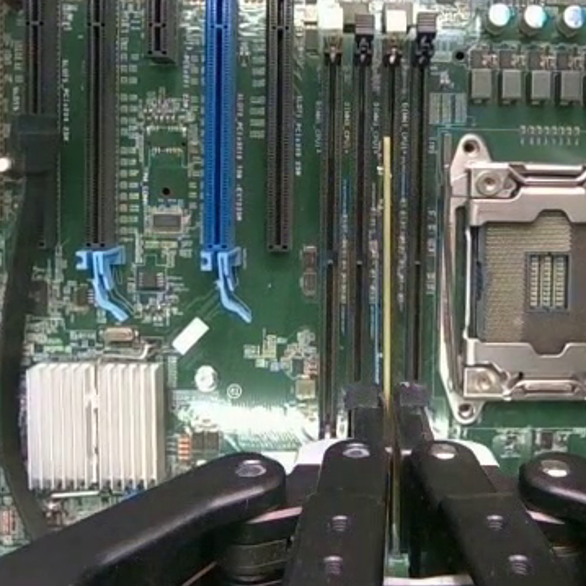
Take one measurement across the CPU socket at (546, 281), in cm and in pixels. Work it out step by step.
True size ≈ 8.3 cm
Endpoints: (544, 399), (549, 165)
Size in pixels = sqrt((549 - 544)^2 + (399 - 165)^2) = 234 px
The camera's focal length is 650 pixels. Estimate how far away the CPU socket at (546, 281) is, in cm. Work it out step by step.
Depth = focal length * true size / size in pixels = 650 * 8.3 / 234 = 23.1 cm
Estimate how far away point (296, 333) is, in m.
0.23
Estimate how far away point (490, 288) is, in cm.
22.8
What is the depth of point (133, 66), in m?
0.23
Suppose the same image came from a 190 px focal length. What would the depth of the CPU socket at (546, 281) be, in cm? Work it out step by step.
Depth = focal length * true size / size in pixels = 190 * 8.3 / 234 = 6.7 cm
